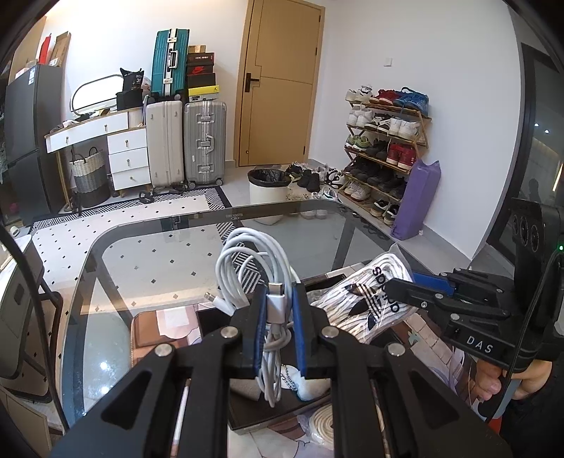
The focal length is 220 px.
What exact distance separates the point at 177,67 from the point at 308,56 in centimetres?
149.9

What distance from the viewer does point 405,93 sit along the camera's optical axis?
1088 millimetres

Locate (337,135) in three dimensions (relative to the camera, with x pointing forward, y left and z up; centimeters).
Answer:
(207.8, -59.5, 104.6)

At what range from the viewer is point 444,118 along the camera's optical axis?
1.007m

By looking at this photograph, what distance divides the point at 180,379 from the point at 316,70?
2.780 metres

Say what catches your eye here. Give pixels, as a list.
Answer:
- white cable (246, 261)

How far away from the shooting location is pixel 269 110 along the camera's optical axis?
2075 millimetres

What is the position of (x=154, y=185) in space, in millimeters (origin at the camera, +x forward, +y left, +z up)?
(1547, 1054, 406)

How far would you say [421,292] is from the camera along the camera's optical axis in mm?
138

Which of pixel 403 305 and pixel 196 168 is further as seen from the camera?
pixel 196 168

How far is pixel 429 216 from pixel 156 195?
7.066 feet

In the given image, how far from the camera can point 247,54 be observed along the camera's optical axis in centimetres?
160.6

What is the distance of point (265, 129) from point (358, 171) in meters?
1.155

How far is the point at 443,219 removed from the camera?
1238mm

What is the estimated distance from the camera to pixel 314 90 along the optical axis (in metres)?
2.129

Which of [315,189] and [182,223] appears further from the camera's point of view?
[315,189]

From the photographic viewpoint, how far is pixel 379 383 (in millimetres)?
61
